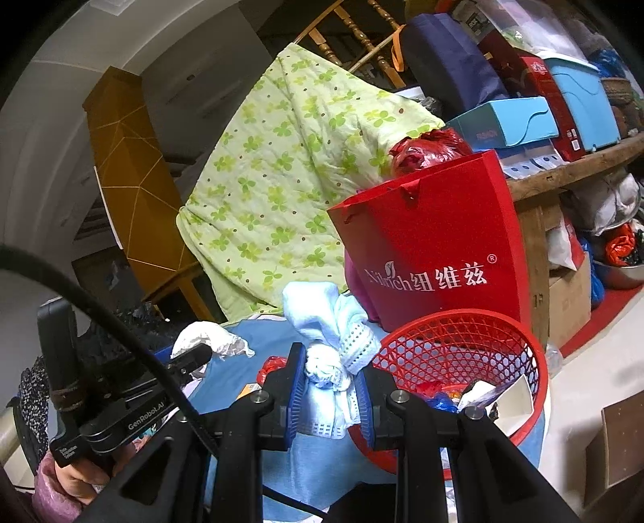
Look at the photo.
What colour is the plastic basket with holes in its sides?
The plastic basket is red.

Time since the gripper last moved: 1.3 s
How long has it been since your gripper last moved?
1.3 seconds

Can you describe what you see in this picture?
A gripper holds a cloth item in a cluttered room, in front of a red shopping bag, a red plastic basket, a green patterned cloth and a wooden shelf piled with boxes and bags, while a person's hand and another black gripper show at the left.

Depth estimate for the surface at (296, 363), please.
Around 10.2 cm.

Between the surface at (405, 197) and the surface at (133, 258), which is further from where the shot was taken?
The surface at (133, 258).

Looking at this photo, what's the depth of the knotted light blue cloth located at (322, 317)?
Around 11.0 cm.

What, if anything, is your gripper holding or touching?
The gripper is holding a light blue and white cloth item between its jaws.

